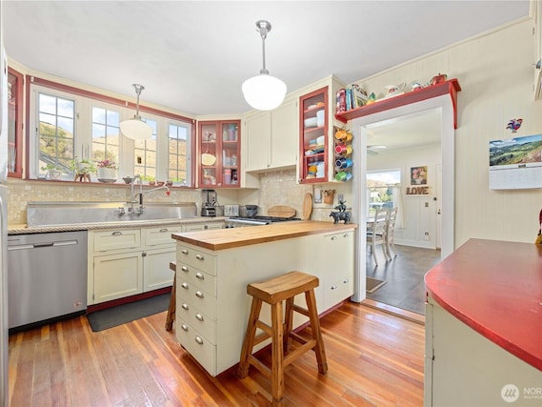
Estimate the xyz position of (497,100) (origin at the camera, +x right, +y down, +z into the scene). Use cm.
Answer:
(171, -78, 171)

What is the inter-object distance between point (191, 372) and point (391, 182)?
5.86 m

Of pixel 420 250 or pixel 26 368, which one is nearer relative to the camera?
pixel 26 368

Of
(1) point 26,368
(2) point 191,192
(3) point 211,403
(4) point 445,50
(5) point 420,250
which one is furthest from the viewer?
(5) point 420,250

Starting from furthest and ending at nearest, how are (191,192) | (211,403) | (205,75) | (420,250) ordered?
1. (420,250)
2. (191,192)
3. (205,75)
4. (211,403)

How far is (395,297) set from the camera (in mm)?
2560

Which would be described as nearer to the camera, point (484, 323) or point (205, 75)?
point (484, 323)

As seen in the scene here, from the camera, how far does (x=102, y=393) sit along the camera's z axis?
140 cm

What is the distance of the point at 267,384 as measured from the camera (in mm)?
1419

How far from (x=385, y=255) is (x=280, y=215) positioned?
2.12 meters

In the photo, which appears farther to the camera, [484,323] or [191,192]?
[191,192]

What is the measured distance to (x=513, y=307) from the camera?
54 cm

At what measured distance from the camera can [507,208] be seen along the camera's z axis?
1658 mm

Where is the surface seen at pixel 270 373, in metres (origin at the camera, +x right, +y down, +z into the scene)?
(0.00, 0.93, 1.32)

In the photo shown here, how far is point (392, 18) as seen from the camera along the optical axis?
1675 millimetres

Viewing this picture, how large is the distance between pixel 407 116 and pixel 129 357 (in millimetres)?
2976

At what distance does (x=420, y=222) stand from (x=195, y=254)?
545 cm

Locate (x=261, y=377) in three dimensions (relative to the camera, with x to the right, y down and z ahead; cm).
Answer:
(-5, 107, 148)

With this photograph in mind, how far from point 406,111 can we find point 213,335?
2.38 meters

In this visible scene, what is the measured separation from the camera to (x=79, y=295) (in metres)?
2.30

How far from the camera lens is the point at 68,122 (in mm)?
2793

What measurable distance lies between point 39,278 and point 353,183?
9.85 ft

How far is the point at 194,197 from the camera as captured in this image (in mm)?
3772
